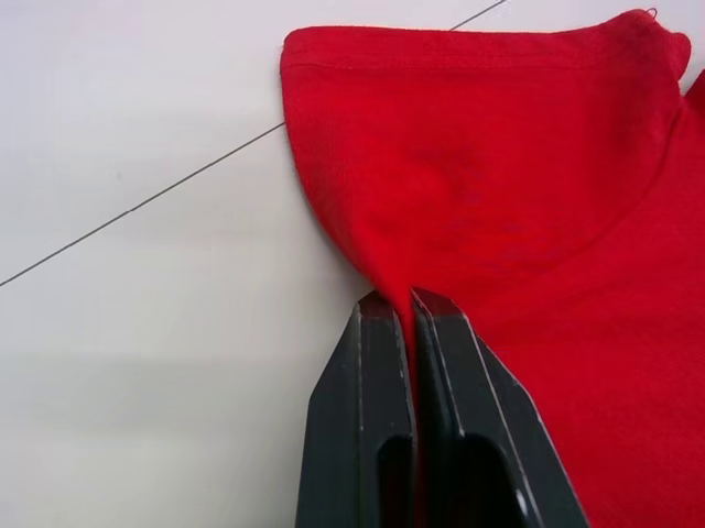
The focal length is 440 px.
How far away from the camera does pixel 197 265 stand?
0.110 metres

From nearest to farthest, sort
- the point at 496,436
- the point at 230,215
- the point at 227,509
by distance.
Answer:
the point at 496,436 < the point at 227,509 < the point at 230,215

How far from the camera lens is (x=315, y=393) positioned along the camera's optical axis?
63 mm

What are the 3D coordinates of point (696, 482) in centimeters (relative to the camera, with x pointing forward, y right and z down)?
(8.0, 6.5, 4.1)

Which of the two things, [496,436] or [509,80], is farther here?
[509,80]

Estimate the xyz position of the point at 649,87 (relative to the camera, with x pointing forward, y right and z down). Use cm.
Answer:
(12.1, 8.4, -5.0)

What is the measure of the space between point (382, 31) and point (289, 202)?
0.063m

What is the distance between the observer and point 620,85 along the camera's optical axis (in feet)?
0.409

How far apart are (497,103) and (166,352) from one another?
11.0 centimetres

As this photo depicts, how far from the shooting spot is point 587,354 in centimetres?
9.3

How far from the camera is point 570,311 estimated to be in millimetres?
95

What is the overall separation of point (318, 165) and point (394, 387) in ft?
0.226

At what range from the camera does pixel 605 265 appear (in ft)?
0.335

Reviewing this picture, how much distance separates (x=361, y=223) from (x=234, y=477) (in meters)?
0.060

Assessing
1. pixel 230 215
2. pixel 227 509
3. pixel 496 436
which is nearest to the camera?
pixel 496 436

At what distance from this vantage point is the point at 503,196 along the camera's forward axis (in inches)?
4.31

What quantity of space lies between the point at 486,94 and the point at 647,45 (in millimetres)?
50

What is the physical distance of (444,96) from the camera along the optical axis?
0.408 feet

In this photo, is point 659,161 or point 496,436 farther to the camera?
point 659,161

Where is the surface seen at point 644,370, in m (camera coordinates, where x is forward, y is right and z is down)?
(0.091, 0.062, 0.023)

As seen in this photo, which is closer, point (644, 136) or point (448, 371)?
point (448, 371)

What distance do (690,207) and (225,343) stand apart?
4.76 inches

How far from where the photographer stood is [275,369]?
9.8 centimetres
